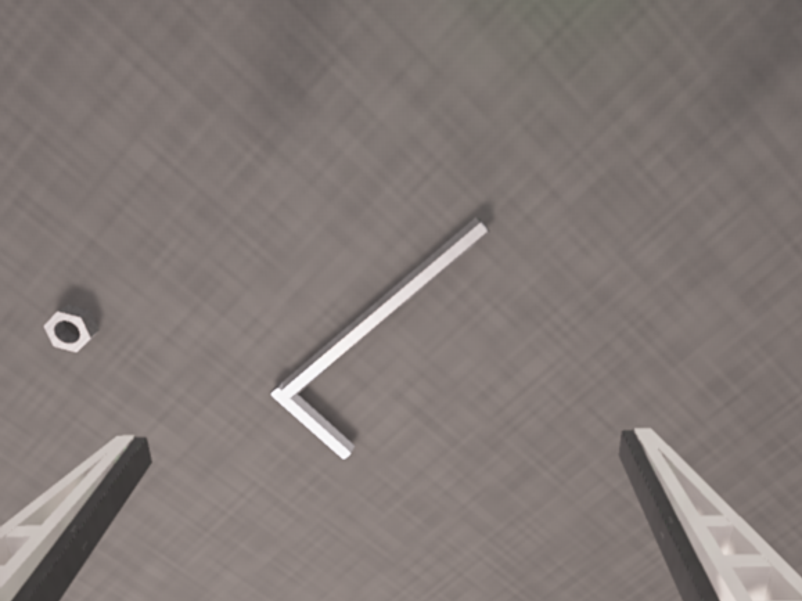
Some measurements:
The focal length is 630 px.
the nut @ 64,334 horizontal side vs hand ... Left.
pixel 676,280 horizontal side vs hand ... Right.
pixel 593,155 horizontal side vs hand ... Right.
